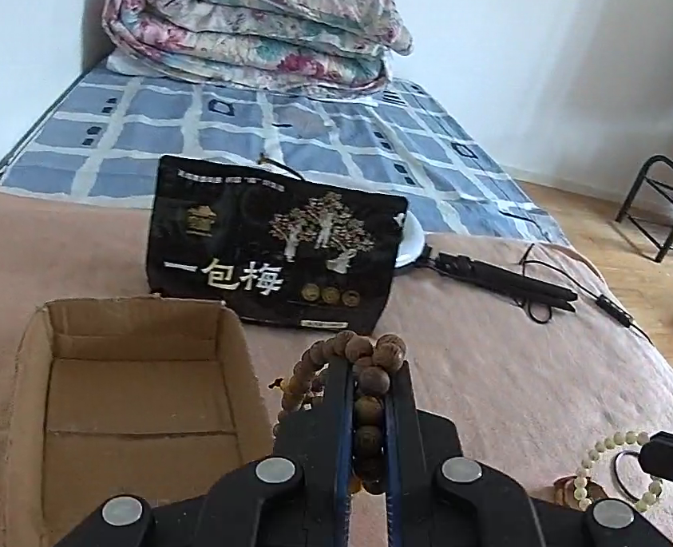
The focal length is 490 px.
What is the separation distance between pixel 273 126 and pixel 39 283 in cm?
60.8

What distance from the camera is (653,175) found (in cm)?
191.9

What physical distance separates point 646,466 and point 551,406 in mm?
292

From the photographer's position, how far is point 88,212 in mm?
538

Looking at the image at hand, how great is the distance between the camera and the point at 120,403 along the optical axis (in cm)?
35.8

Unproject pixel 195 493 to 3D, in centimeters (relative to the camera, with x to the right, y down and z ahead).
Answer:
(-10.2, 15.8, 31.9)

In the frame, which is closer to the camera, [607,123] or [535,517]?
[535,517]

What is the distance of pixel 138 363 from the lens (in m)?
0.396

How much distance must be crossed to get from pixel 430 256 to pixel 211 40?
74.4cm

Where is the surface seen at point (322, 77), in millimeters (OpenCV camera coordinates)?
(-38, -473, 1123)

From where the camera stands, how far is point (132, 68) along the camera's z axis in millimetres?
986

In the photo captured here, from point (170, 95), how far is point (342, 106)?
422 millimetres

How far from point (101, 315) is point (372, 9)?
0.944 m

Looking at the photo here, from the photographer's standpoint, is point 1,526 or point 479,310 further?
point 479,310

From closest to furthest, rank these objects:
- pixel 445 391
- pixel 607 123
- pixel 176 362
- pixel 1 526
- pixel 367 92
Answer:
pixel 1 526
pixel 176 362
pixel 445 391
pixel 367 92
pixel 607 123

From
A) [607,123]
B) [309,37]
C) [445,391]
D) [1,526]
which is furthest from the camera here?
[607,123]

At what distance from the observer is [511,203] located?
93.8 cm

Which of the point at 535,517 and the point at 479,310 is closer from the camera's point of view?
the point at 535,517

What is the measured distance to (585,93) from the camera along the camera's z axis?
5.865ft

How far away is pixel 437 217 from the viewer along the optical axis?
31.32 inches

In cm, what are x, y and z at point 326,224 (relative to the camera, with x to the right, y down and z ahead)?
(-1.0, -4.4, 44.7)

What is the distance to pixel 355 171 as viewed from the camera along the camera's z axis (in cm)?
87.5

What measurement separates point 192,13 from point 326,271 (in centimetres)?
81.3
